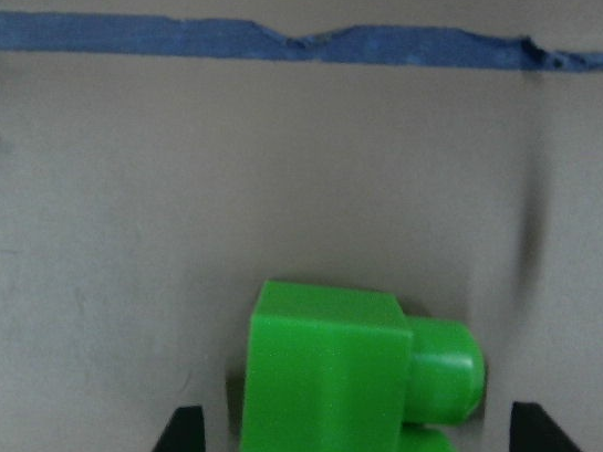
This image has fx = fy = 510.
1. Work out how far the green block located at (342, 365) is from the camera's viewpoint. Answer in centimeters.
12 centimeters
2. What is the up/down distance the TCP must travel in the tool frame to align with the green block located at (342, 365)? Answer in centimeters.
3 centimeters up
